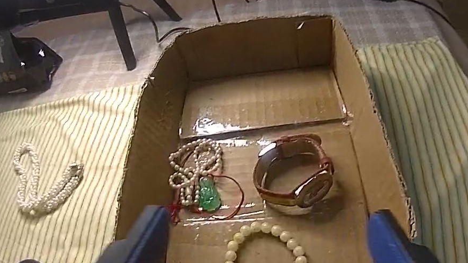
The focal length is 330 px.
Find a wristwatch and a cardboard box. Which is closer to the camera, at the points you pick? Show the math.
Wristwatch: pixel (314, 188), depth ≈ 23.0 cm
Cardboard box: pixel (246, 84), depth ≈ 33.3 cm
Compare the depths: 23.0 < 33.3
Closer to the camera: wristwatch
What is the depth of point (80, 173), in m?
0.297
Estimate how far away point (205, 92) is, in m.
0.334
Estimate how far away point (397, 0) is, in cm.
41.6
